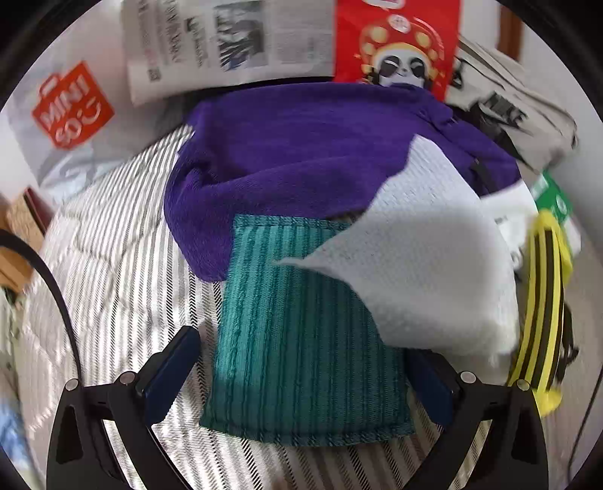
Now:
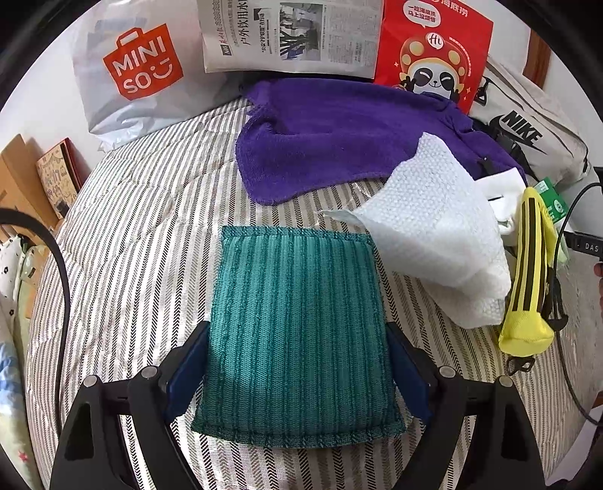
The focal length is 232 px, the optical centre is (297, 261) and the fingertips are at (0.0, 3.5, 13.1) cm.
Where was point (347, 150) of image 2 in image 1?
[307, 187]
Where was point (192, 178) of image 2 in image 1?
[130, 243]
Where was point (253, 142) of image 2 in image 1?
[179, 204]
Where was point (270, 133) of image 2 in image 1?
[198, 187]
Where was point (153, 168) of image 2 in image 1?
[95, 232]
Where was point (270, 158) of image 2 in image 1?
[208, 217]
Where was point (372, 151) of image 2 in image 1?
[339, 179]
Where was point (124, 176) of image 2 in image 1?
[71, 242]
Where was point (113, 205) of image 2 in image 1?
[64, 279]
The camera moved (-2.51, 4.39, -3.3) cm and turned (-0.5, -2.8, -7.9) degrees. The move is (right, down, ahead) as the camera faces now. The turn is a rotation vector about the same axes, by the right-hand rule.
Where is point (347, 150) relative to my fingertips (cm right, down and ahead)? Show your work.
Match in image 1: (307, 187)
Lens distortion: too large to triangulate
Depth ≈ 15.7 cm
Right of the camera ≈ 3.7 cm
Down from the camera ≈ -8.3 cm
From the fingertips = (right, down, depth) - fingertips = (3.7, -8.3, 15.7) - (0.0, 3.5, 13.1) = (3.7, -11.8, 2.6) cm
Is that point where the fingertips would close? no
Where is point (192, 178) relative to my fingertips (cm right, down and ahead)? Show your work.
Match in image 1: (130, 243)
Lens distortion: too large to triangulate
Depth ≈ 18.7 cm
Right of the camera ≈ -9.7 cm
Down from the camera ≈ -7.6 cm
From the fingertips = (right, down, depth) - fingertips = (-9.7, -7.6, 18.7) - (0.0, 3.5, 13.1) = (-9.7, -11.1, 5.6) cm
Is that point where the fingertips would close? no
